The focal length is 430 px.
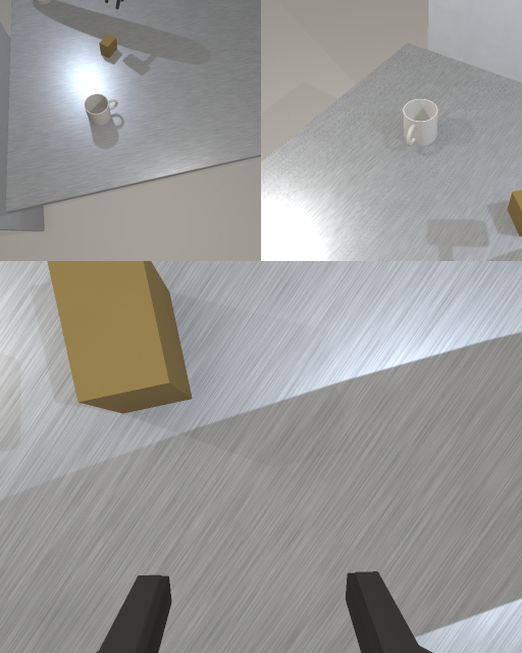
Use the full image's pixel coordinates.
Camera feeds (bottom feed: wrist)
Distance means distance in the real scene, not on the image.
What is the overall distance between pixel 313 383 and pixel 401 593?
0.462ft

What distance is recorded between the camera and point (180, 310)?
0.264 metres

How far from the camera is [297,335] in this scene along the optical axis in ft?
0.864

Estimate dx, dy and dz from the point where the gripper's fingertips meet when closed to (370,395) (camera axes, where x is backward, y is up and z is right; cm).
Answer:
(-13.3, 7.8, 6.8)

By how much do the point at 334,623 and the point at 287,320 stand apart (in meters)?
0.190

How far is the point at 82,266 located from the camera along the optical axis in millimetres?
200

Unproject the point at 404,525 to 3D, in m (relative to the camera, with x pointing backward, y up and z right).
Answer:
(-0.265, -0.043, 0.089)

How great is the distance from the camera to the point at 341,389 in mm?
264

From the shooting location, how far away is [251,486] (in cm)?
26.5

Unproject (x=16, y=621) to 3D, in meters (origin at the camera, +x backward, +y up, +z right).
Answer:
(-0.268, -0.103, -0.154)

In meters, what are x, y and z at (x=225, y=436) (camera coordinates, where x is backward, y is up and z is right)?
(-0.265, 0.013, -0.022)

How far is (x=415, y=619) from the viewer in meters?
0.266

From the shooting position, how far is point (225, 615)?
267mm

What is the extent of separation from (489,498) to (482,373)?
0.077m

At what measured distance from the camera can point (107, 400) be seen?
8.32 inches

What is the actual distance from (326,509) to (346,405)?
0.215 feet

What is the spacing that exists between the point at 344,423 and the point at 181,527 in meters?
0.120

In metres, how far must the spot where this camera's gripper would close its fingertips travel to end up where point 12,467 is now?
0.208

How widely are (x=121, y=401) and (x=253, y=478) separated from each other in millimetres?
91

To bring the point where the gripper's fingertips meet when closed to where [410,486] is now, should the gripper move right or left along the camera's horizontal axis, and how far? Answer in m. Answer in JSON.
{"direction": "right", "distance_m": 0.093}

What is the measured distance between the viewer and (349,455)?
26.4cm
